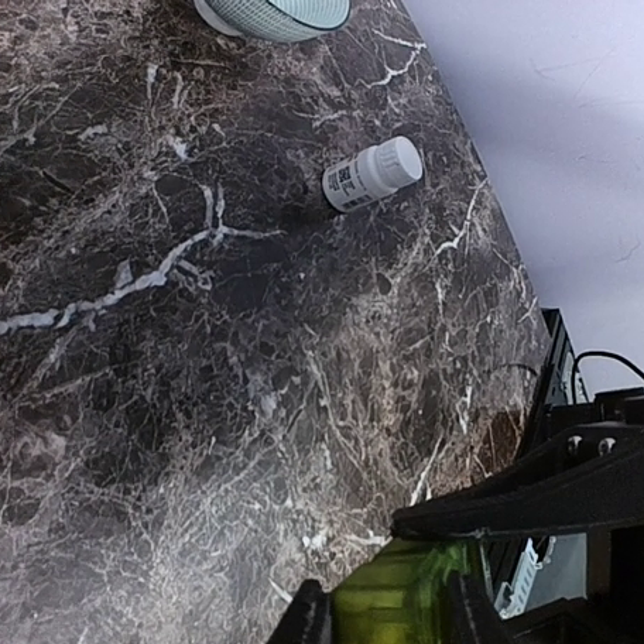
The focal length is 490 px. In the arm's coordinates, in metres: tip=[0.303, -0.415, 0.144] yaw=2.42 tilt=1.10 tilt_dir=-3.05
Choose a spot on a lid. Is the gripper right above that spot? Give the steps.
Lid: at (398, 161)
Spot straight below the gripper: (390, 597)
Error right in the picture ≈ 0.105 m
Error up in the picture ≈ 0.202 m
Picture right, in the arm's axes = (cos(yaw), sin(yaw)) = (cos(2.42), sin(2.42)) = (-0.751, 0.661)
Picture up, in the arm's axes = (-sin(yaw), cos(yaw)) = (-0.661, -0.751)
Move = error right × picture right + error up × picture up = 0.105 × (-0.751, 0.661) + 0.202 × (-0.661, -0.751) = (-0.212, -0.082) m
New position = tip + move = (0.303, -0.415) + (-0.212, -0.082) = (0.091, -0.497) m
Distance to move = √((-0.212)² + (-0.082)²) = 0.227 m
Lined up (within 0.02 m)? 0.227 ≥ 0.02, so no
